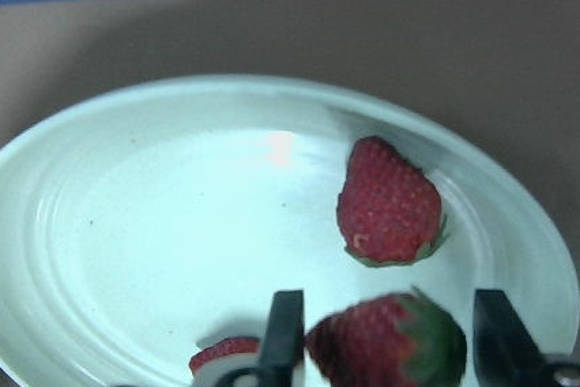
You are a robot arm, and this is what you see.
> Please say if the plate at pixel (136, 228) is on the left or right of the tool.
left
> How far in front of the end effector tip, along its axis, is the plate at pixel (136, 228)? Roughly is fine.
4 cm
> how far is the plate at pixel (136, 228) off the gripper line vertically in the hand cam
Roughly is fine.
up: 1 cm
